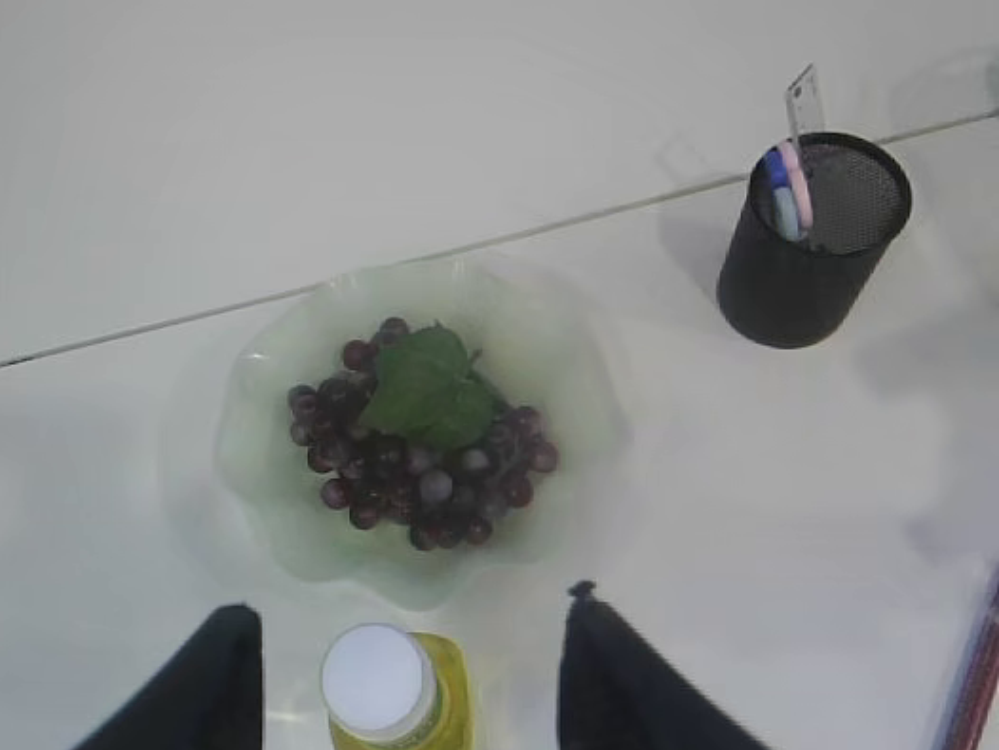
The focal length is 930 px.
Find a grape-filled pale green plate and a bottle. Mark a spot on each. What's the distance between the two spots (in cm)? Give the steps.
Grape-filled pale green plate: at (525, 318), depth: about 57.6 cm
Bottle: at (397, 693), depth: about 33.2 cm
Difference across the image: about 18.0 cm
Depth difference = 57.6 - 33.2 = 24.4 cm
Distance = sqrt(difference across the image^2 + depth difference^2) = sqrt(18.0^2 + 24.4^2) = 30.3 cm
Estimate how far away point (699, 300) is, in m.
0.613
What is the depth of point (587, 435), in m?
0.567
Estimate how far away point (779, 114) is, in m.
0.666
